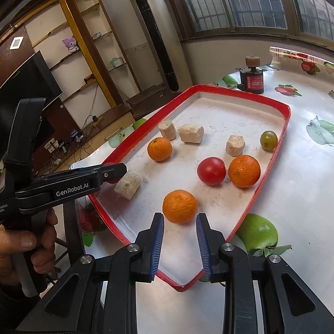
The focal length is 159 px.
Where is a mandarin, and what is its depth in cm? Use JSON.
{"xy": [179, 206], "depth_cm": 14.8}
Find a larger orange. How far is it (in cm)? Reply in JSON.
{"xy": [244, 171], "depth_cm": 15.2}
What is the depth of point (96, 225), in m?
0.188
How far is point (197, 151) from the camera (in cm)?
22.5
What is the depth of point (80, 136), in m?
1.533
